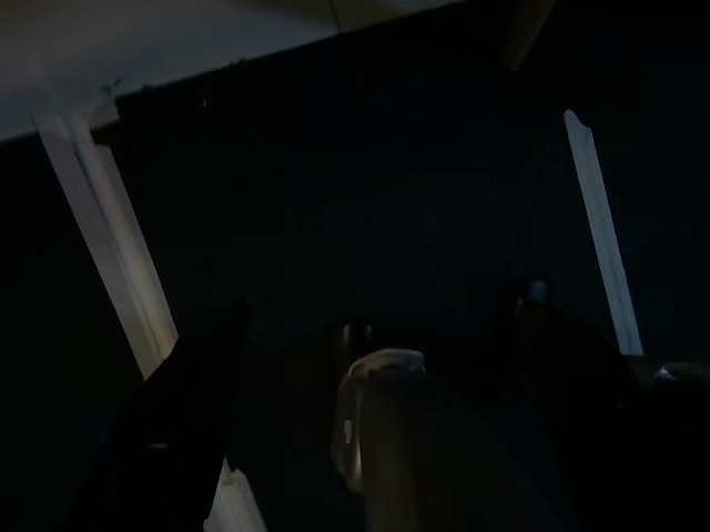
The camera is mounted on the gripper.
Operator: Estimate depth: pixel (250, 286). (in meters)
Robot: 0.607 meters or so.
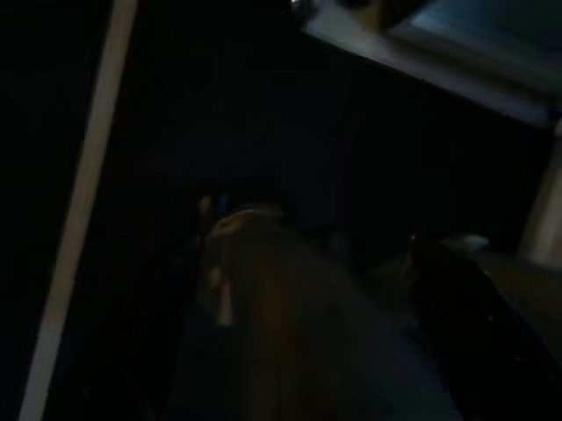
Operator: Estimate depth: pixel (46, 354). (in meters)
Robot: 0.585 meters or so.
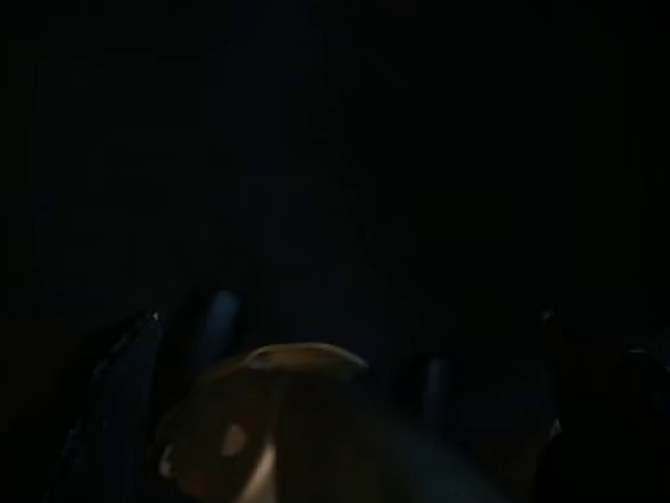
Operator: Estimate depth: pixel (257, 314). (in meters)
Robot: 0.669 meters or so.
